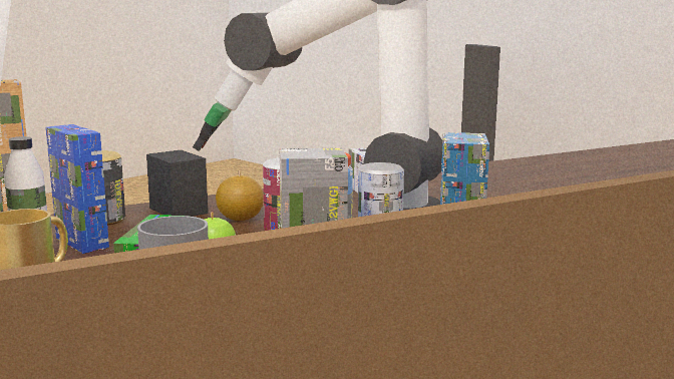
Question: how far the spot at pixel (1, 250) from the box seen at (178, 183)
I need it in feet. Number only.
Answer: 1.3

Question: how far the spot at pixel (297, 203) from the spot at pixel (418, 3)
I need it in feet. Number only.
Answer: 1.3

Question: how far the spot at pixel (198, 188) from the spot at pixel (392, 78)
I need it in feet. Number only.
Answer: 1.2

